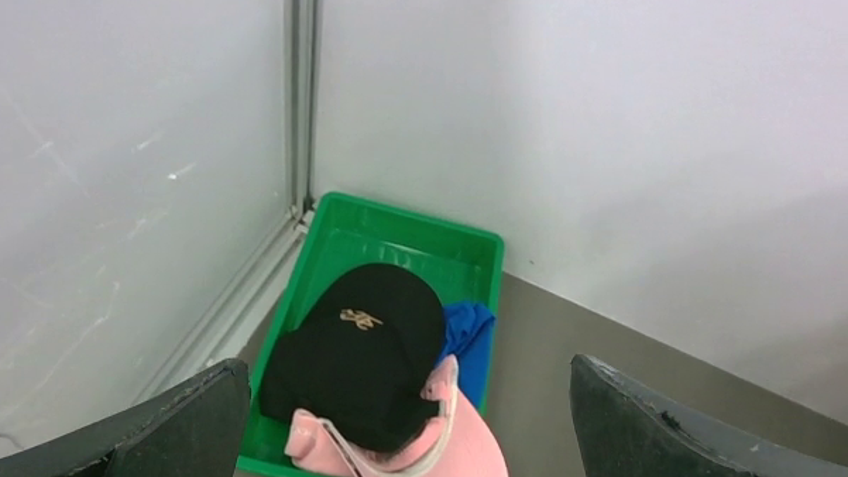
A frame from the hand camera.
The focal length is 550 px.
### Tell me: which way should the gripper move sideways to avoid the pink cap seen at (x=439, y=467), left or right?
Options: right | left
left

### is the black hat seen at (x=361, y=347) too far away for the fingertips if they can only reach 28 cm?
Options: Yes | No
Yes

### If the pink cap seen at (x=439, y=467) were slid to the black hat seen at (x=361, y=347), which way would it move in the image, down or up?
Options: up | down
up

